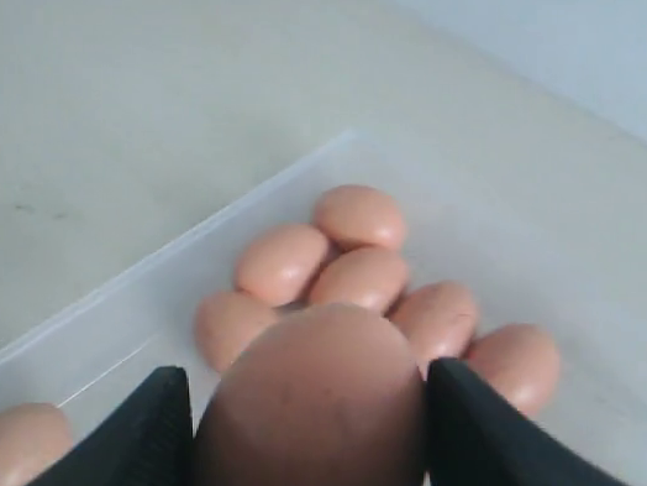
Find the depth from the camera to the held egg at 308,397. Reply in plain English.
98 mm from the camera.
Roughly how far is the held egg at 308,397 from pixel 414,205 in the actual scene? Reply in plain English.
Somewhere around 323 mm.
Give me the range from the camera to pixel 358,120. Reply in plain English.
Its depth is about 460 mm.
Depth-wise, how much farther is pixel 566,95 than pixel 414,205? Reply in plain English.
Approximately 72 mm.
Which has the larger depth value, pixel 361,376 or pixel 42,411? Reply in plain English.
Pixel 42,411 is more distant.
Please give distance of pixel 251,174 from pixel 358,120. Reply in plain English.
That's roughly 98 mm.
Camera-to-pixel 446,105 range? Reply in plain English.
The camera is 477 mm from pixel 446,105.
